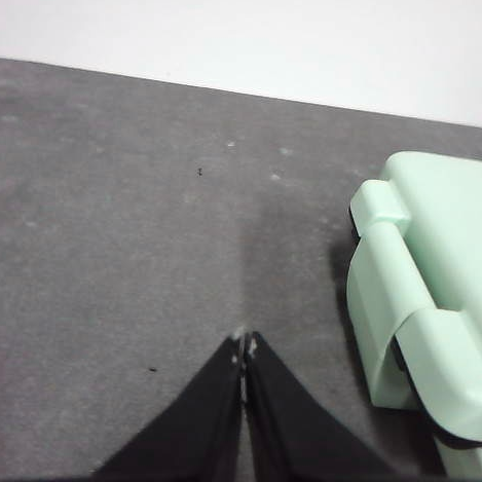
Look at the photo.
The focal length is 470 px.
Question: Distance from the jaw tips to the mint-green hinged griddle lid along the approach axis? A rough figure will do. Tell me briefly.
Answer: 4 in from the fingertips.

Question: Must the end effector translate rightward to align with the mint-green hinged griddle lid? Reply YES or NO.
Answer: YES

